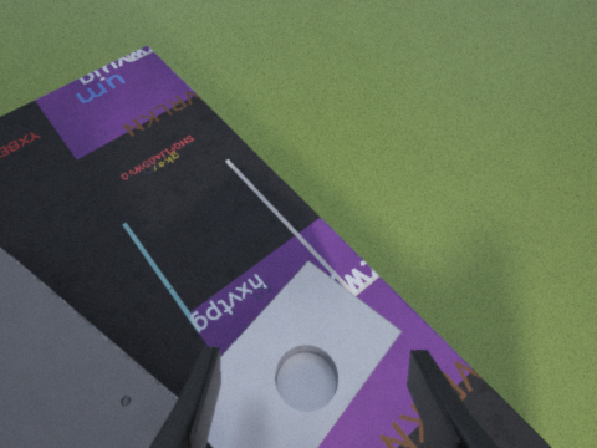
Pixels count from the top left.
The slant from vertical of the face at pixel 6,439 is 90 degrees.
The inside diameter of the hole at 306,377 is 0.03 m.
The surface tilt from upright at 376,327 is 90 degrees.
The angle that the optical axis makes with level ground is 60 degrees.
